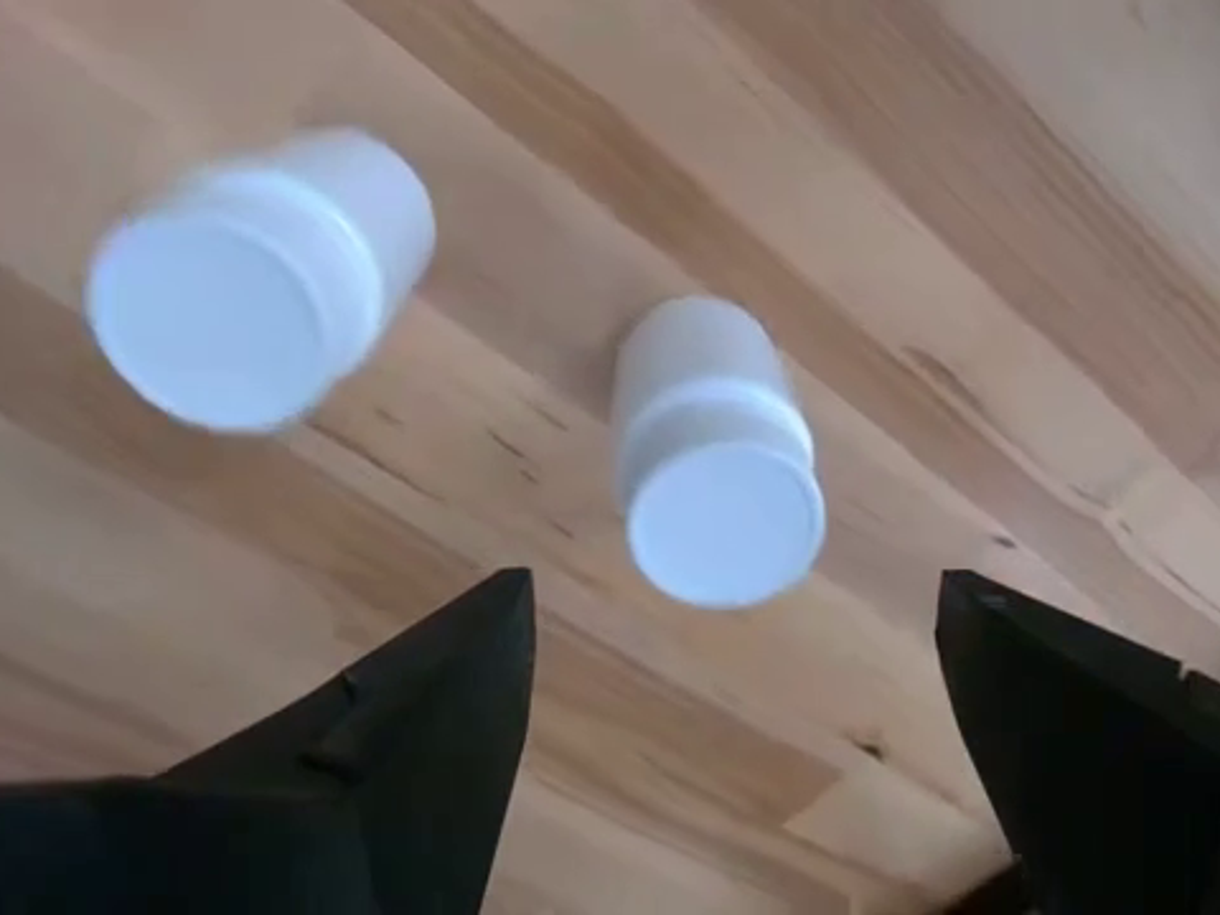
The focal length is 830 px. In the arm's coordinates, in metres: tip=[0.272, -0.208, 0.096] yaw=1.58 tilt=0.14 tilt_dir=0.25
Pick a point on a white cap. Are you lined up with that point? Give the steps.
White cap: at (715, 456)
Spot straight below the gripper: (725, 471)
Error right in the picture: about -0.002 m
Error up in the picture: about 0.003 m
Picture right, in the arm's axes = (cos(yaw), sin(yaw)) = (cos(1.58), sin(1.58)) = (-0.009, 1.000)
Picture up, in the arm's axes = (-sin(yaw), cos(yaw)) = (-1.000, -0.009)
Move = error right * picture right + error up * picture up = -0.002 * (-0.009, 1.000) + 0.003 * (-1.000, -0.009) = (-0.003, -0.002) m
New position = tip + move = (0.272, -0.208) + (-0.003, -0.002) = (0.269, -0.210) m
Length of the move = sqrt((-0.003)^2 + (-0.002)^2) = 0.004 m
Lined up (within 0.02 m)? 0.004 < 0.02, so yes
